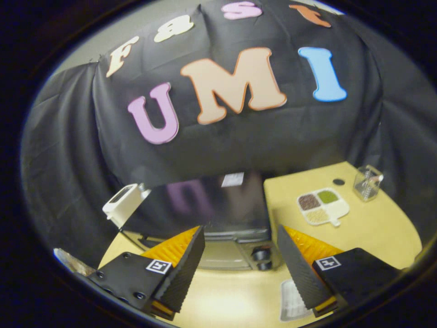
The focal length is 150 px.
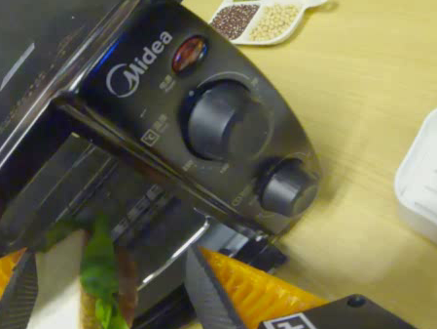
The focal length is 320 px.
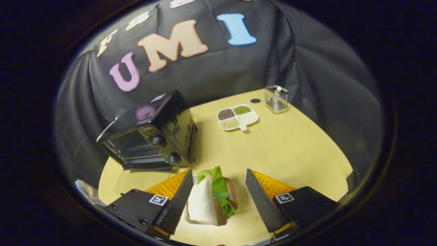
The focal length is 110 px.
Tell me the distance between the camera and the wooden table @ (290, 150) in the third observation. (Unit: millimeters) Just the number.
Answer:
267
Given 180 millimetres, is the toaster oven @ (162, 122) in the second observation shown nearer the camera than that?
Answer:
Yes
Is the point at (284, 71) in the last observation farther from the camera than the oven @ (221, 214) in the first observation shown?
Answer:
Yes
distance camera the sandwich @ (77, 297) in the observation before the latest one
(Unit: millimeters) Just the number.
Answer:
153
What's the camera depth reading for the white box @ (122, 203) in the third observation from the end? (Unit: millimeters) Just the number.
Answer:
504
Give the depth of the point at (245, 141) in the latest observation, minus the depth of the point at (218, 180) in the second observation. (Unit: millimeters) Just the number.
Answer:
202
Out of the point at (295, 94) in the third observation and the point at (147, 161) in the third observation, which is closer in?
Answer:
point at (147, 161) in the third observation
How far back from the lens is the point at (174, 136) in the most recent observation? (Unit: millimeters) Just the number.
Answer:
262
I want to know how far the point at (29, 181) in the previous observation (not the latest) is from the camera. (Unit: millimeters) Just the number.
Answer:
97
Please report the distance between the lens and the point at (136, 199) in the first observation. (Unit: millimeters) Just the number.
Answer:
589
